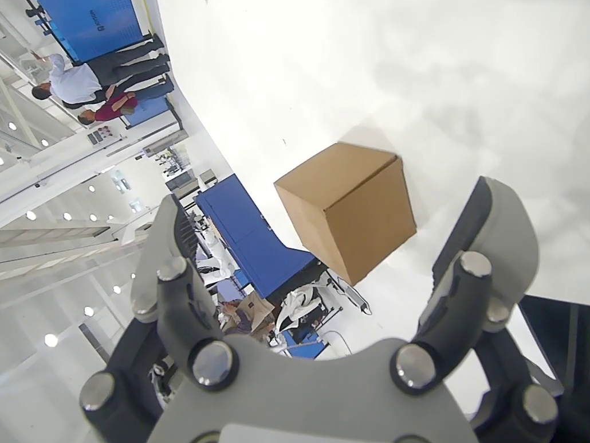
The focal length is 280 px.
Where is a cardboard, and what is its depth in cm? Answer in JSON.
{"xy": [346, 200], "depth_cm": 20.3}
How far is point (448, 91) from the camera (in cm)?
15.9
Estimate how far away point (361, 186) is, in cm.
20.6
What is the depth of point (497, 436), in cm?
5.6
